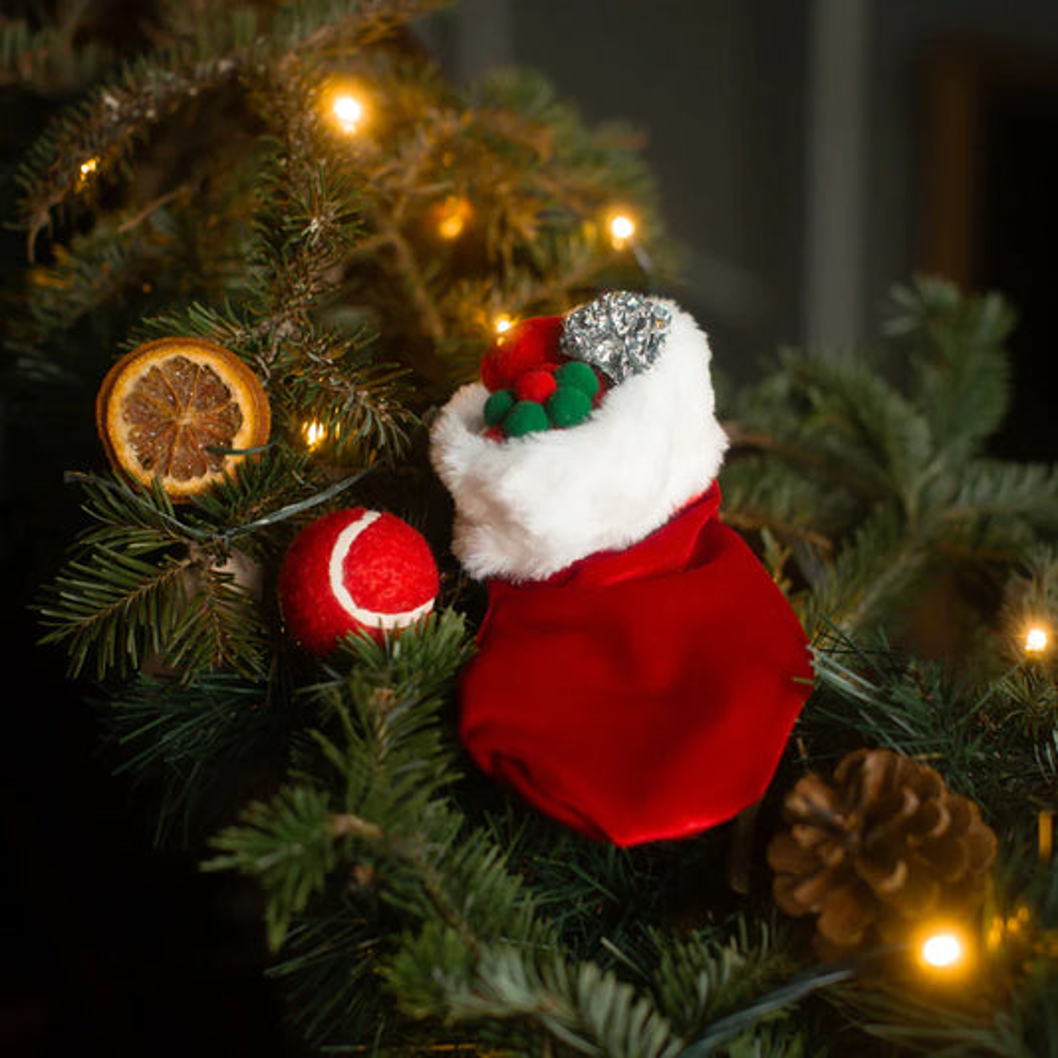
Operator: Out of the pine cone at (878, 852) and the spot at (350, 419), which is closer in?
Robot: pine cone at (878, 852)
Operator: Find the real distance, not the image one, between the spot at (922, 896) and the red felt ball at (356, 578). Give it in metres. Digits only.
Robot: 0.199
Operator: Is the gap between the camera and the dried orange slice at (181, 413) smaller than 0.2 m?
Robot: No.
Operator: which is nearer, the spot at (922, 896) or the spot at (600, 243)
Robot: spot at (922, 896)
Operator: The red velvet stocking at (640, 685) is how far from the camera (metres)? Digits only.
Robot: 0.459
